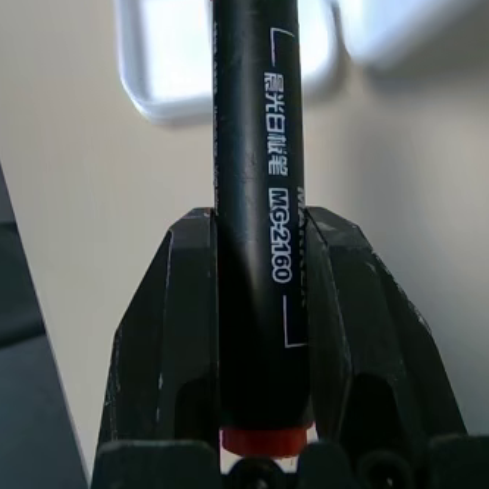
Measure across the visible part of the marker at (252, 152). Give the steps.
Actual size ≈ 1.7 cm
Edge pixels: (215, 154), (302, 151)
Size in pixels = √((302 - 215)² + (154 - 151)²) = 87 px
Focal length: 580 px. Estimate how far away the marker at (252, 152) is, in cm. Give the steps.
Distance from the camera = focal length · actual size / size in pixels = 580 · 1.7 / 87 = 11.3 cm
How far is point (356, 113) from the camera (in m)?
0.23
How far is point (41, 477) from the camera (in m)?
1.03
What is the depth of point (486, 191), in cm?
21.9
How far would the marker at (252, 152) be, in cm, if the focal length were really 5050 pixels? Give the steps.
Distance from the camera = focal length · actual size / size in pixels = 5050 · 1.7 / 87 = 98.7 cm
